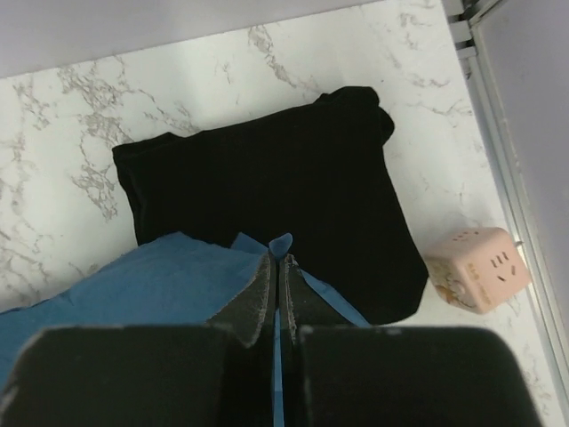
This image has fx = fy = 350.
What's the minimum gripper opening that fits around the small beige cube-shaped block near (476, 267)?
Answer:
76 millimetres
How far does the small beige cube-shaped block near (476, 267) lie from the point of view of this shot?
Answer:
284 millimetres or so.
